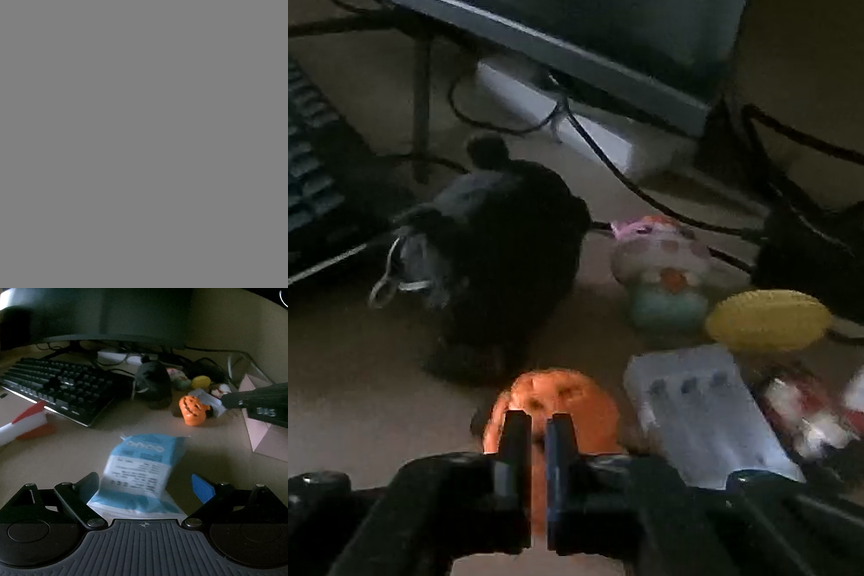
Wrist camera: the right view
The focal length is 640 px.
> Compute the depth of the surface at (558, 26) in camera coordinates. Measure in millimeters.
It's about 328 millimeters away.
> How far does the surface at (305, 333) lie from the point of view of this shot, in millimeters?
The depth is 279 millimeters.
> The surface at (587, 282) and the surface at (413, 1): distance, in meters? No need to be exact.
0.23 meters
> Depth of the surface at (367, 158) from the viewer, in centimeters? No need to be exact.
Approximately 33 centimeters.
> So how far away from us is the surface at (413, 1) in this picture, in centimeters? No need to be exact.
Its depth is about 40 centimeters.
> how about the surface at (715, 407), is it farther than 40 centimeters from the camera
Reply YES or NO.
NO.
